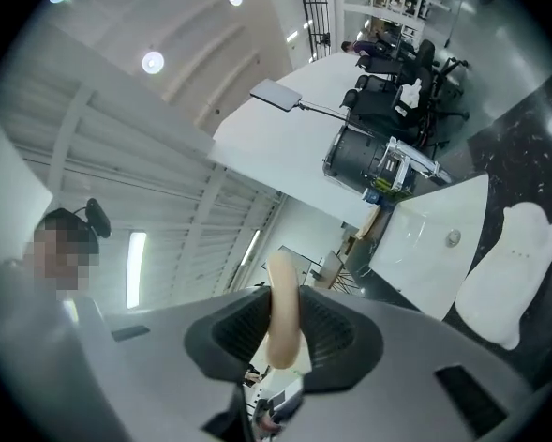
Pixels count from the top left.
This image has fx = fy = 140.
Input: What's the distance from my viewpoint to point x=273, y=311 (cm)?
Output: Approximately 10.1 cm.
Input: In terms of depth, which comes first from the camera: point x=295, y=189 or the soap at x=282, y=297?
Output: The nearer one is the soap at x=282, y=297.
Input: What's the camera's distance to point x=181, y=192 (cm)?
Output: Roughly 201.7 cm.
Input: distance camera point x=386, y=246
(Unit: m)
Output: Point x=386, y=246 sits about 0.455 m away.
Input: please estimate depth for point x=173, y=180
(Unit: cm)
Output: About 179.8 cm from the camera.
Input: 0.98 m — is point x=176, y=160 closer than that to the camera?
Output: nope
